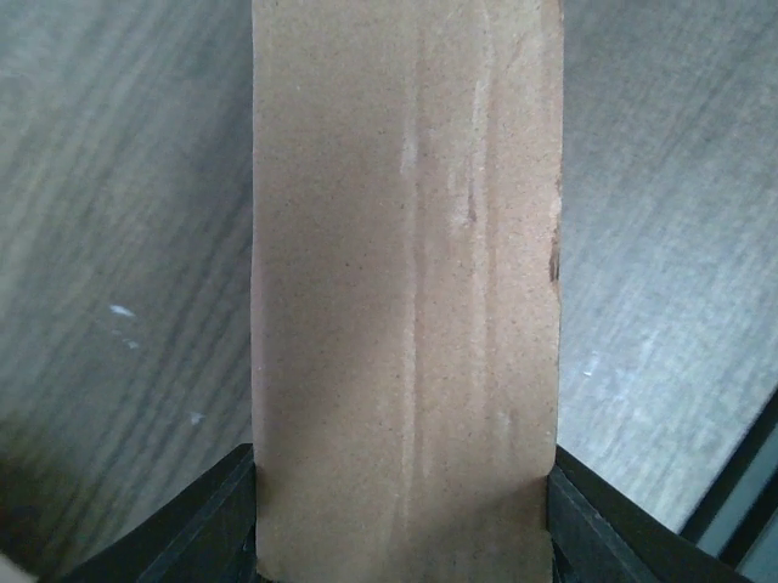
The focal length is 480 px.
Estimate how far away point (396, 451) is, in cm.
7.5
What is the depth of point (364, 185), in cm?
7.3
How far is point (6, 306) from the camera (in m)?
0.24
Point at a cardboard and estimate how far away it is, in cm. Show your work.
Position in the image: (409, 118)
Endpoints: (253, 290), (556, 292)
Size in pixels = √((556 − 253)² + (292 − 290)²) = 303 px
Actual size ≈ 4.7 cm
Distance from the camera = focal length × actual size / size in pixels = 480 × 4.7 / 303 = 7.4 cm
